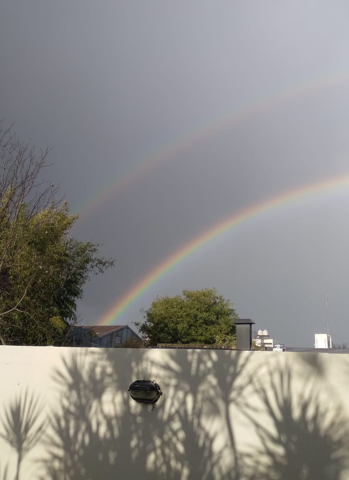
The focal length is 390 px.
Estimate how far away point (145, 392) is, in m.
3.459
